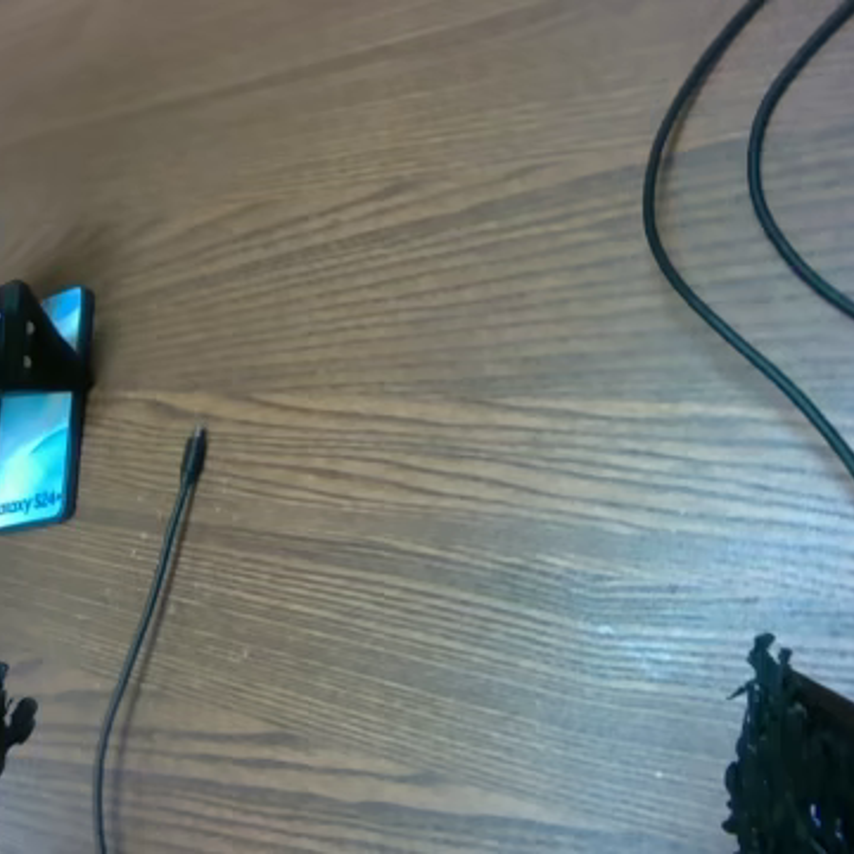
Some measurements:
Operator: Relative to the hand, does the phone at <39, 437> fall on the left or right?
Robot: left
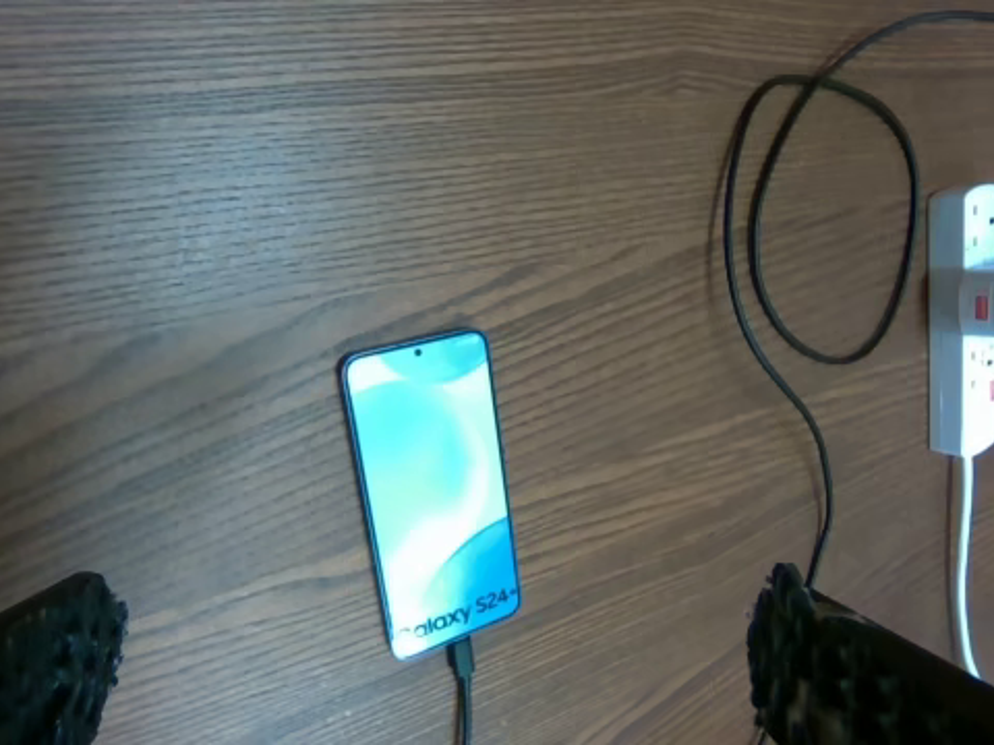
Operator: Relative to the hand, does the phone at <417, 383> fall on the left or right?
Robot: left
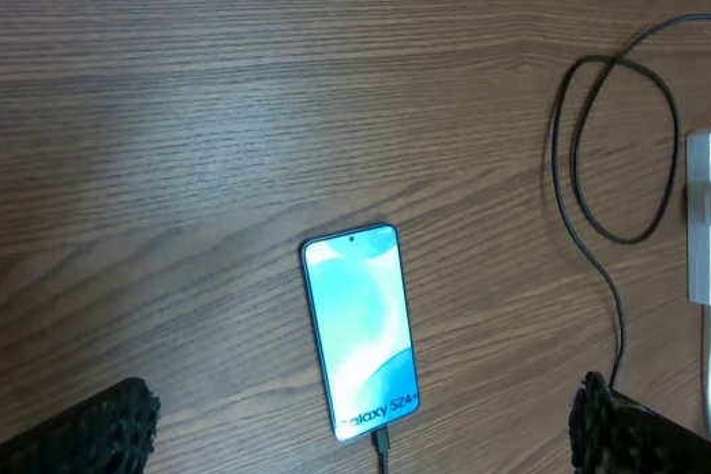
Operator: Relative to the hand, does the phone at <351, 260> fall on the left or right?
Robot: left
